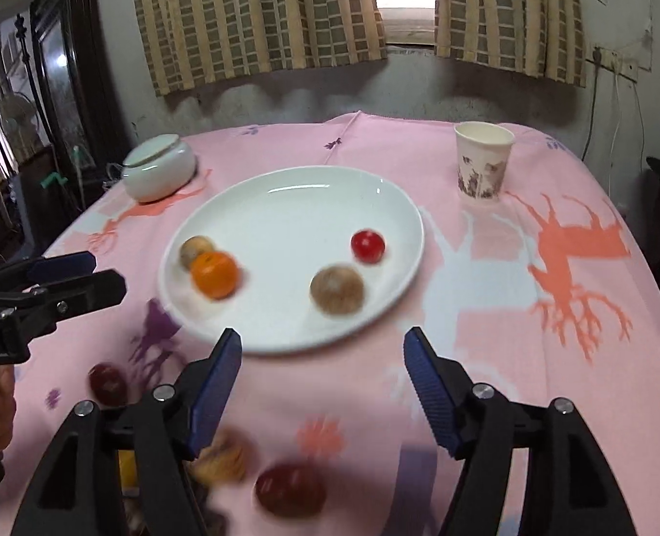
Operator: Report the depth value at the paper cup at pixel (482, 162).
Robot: Roughly 271 millimetres
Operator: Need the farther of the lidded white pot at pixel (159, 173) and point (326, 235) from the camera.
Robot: The lidded white pot at pixel (159, 173)
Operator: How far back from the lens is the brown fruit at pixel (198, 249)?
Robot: Roughly 270 millimetres
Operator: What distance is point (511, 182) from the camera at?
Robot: Roughly 330 millimetres
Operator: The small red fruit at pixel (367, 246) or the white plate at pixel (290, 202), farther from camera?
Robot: The white plate
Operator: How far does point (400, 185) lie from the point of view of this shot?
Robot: Roughly 351 millimetres
